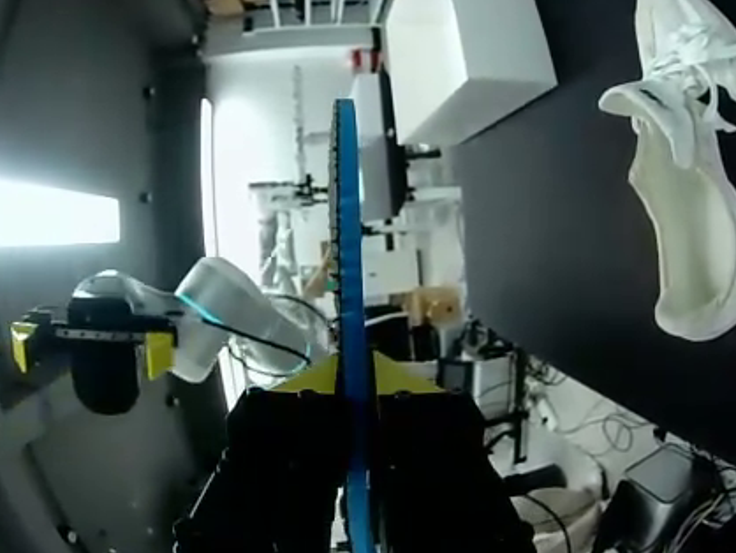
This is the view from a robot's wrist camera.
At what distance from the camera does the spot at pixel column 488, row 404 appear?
1.915 meters
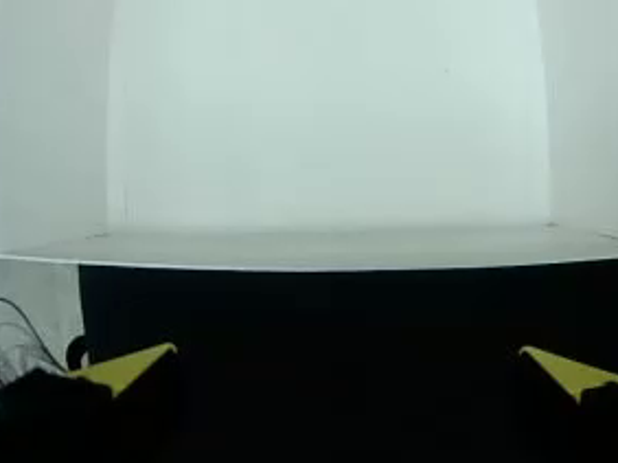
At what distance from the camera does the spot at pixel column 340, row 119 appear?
0.344 meters
